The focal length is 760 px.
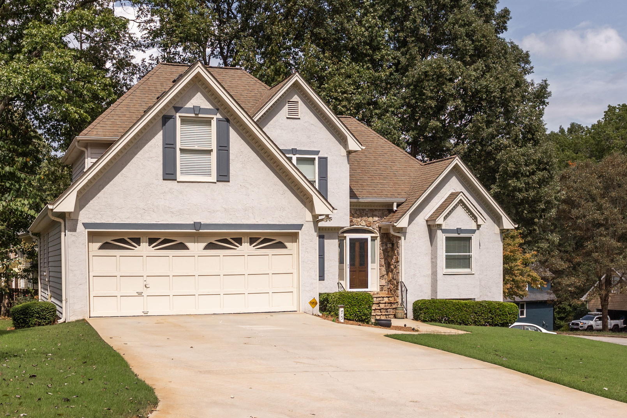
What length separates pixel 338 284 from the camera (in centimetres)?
2641

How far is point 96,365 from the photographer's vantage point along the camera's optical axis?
484 inches

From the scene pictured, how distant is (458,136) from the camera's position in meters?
40.3

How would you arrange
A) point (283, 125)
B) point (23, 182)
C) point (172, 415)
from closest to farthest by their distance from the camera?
point (172, 415) → point (283, 125) → point (23, 182)

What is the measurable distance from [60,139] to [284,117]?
13858mm

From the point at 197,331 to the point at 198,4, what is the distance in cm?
2590

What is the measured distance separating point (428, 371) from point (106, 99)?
23556 millimetres

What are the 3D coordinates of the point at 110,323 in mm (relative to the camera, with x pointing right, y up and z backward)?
(-5164, -2906, -19396)

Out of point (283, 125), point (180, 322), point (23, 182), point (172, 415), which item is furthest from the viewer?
point (23, 182)

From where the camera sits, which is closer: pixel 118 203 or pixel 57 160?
pixel 118 203

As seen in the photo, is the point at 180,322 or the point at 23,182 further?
the point at 23,182

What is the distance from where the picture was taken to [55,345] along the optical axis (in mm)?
15073

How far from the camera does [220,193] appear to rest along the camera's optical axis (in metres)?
22.2

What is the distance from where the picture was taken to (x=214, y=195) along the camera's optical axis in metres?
22.1

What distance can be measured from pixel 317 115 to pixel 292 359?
13.8 meters

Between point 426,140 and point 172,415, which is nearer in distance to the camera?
point 172,415

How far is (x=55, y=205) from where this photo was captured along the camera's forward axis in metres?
20.0

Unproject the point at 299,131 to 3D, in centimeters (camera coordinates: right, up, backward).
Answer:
(-49, 272, -2626)

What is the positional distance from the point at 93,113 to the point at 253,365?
2155 centimetres

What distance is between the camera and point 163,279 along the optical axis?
853 inches

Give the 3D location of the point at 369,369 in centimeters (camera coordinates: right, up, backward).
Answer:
(97, -278, -1333)

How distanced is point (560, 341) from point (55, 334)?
1343cm

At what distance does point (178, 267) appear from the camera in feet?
71.6
